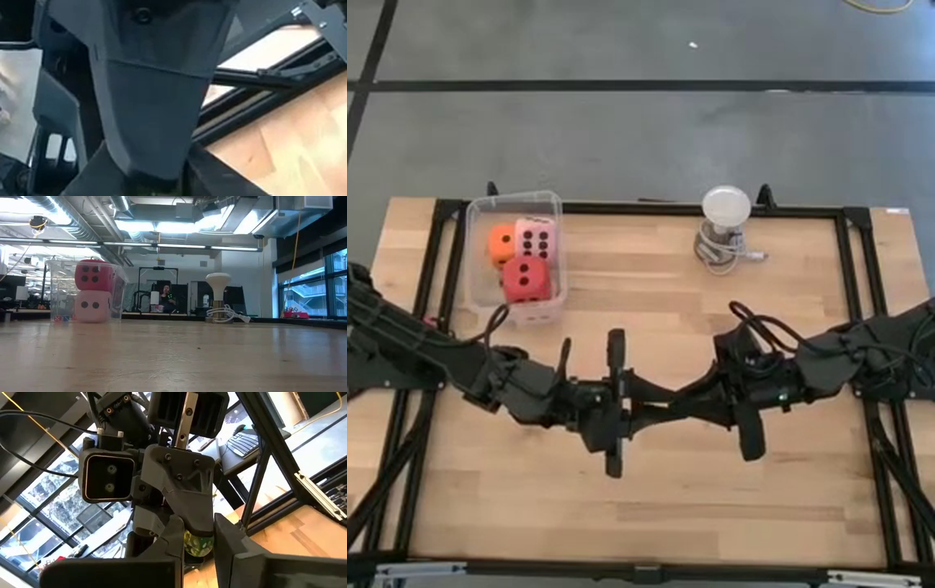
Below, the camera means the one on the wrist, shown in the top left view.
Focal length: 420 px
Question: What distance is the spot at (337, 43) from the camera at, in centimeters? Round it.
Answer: 63 cm.

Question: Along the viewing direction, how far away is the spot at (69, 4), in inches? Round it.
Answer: It's roughly 5 in from the lens.

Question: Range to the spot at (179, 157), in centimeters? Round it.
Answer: Roughly 10 cm from the viewpoint.

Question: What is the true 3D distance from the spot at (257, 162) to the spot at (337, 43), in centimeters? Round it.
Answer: About 20 cm.

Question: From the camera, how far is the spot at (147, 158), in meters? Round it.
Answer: Around 0.09 m.

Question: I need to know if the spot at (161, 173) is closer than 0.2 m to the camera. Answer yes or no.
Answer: yes

